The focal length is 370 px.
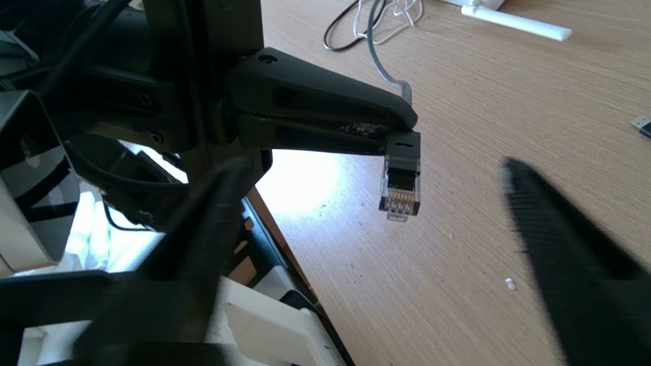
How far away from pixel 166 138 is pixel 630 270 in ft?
0.518

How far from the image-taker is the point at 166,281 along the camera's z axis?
74mm

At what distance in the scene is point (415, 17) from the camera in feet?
2.005

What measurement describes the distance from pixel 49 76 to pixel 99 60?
0.018 m

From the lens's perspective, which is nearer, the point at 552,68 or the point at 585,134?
the point at 585,134

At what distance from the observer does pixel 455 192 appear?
16.44 inches

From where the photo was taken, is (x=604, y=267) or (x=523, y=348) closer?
(x=604, y=267)

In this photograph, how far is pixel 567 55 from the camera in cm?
39.6

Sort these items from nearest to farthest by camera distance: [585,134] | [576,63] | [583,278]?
[583,278] < [585,134] < [576,63]

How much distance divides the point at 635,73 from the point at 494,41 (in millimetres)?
171

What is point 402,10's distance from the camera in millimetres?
643

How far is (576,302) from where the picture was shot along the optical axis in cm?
7.6

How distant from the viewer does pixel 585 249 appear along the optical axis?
79 mm

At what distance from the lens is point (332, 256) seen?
506 millimetres

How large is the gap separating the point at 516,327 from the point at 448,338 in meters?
0.064

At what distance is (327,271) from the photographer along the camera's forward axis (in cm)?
50.2

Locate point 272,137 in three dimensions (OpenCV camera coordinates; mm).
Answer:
(-22, -19, 162)

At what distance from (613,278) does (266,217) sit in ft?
2.110

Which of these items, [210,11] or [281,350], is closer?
[210,11]

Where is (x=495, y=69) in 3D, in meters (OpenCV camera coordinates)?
(0.211, -0.140, 0.452)

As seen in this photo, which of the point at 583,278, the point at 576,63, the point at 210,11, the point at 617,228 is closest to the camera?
the point at 583,278

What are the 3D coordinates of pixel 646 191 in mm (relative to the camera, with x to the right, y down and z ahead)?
(270, 7, 299)

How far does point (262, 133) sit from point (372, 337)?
322 millimetres
